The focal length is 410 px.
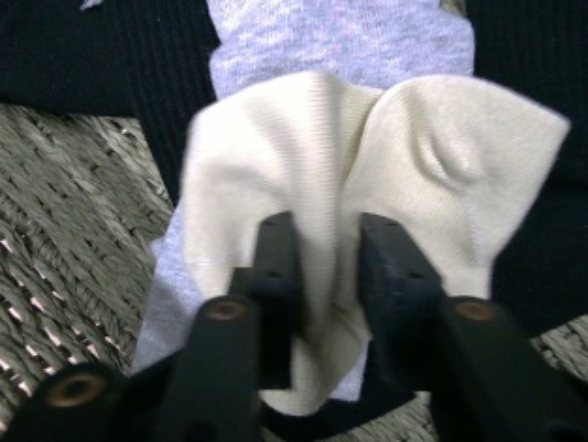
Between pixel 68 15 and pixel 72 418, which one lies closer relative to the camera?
pixel 72 418

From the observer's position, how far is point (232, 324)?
0.07 metres

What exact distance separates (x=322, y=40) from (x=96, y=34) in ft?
0.24

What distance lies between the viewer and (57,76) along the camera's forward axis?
131 mm

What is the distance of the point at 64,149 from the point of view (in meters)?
0.15

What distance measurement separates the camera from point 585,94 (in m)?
0.12

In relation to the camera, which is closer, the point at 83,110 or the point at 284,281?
the point at 284,281

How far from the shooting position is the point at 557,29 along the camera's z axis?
116mm

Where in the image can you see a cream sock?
(382,157)

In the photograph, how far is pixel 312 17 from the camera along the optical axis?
0.11 m

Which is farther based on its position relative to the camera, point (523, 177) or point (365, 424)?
point (365, 424)

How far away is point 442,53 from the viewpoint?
114 millimetres

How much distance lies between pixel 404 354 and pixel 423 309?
0.033 feet

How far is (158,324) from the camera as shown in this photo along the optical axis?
0.431ft

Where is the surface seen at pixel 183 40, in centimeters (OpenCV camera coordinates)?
(-3.3, -5.4, 12.2)

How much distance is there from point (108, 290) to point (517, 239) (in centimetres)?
14.6

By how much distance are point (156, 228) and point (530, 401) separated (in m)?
0.13

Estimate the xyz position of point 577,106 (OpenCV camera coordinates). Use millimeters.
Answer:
(82, -33, 117)
